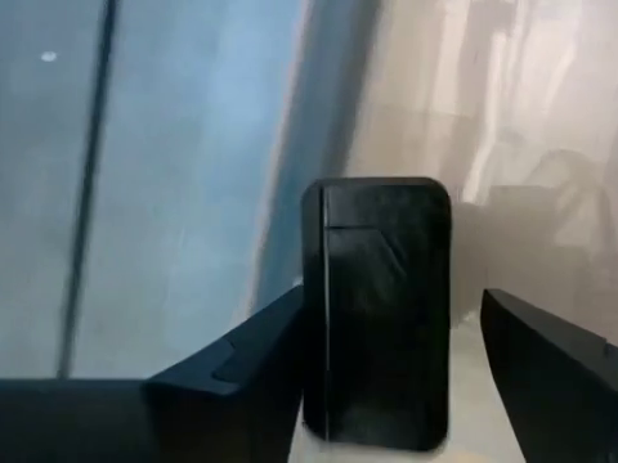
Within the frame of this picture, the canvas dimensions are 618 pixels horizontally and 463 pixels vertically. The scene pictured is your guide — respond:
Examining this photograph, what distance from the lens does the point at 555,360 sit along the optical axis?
6.8 centimetres

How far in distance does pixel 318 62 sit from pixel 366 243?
0.364 ft

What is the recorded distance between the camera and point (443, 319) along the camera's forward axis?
3.17 inches

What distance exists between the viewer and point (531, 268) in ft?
0.47

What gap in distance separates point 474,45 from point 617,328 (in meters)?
0.11

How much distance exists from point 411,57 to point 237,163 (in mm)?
85

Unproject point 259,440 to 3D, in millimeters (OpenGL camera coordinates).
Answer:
(-8, -34, -69)

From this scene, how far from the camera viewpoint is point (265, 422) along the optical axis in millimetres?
71

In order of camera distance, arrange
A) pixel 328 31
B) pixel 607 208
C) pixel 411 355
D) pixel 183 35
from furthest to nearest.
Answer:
1. pixel 183 35
2. pixel 328 31
3. pixel 607 208
4. pixel 411 355

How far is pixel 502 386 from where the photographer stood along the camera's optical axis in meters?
0.09

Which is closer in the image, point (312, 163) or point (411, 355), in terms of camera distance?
point (411, 355)

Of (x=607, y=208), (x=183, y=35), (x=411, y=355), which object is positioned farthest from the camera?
(x=183, y=35)

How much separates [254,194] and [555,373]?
139 mm

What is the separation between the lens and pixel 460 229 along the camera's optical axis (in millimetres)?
153

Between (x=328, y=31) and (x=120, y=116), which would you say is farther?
(x=120, y=116)

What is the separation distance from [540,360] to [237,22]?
0.17 metres

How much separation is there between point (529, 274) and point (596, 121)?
5.7 cm

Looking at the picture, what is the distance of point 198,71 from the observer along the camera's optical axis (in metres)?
0.19

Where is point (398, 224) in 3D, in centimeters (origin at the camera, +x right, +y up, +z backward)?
(1.8, 0.1, -8.0)

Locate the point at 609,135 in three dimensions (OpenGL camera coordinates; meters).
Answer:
(0.101, 0.032, -0.131)

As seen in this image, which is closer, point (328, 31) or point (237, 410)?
point (237, 410)

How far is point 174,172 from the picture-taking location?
0.20m

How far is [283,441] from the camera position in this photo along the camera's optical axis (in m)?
0.08
